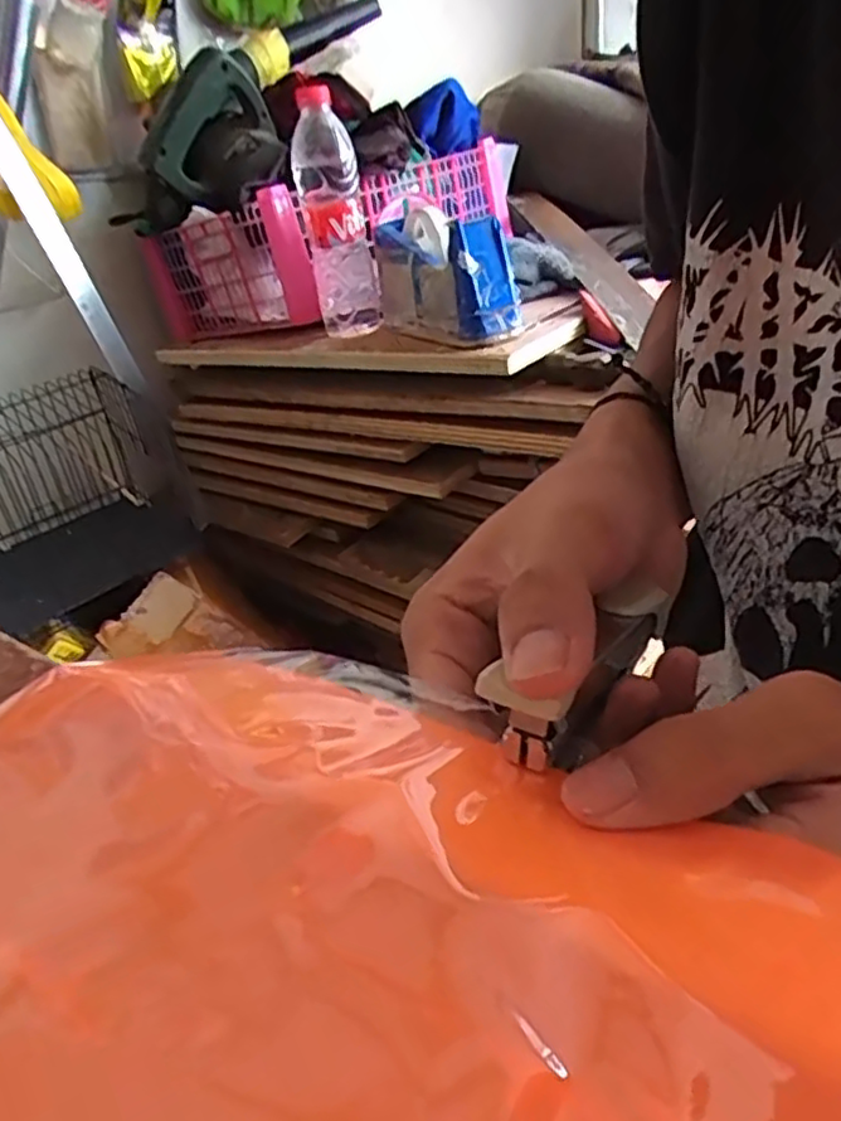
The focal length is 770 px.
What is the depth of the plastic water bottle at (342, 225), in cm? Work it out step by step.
Edge pixels: (308, 84), (358, 335)
Actual span ≈ 26.0 cm
Span in the image = sqrt((358 - 308)^2 + (335 - 84)^2) = 256 px
Distance = focal length * actual span / span in the image = 770 * 26.0 / 256 = 78.2 cm
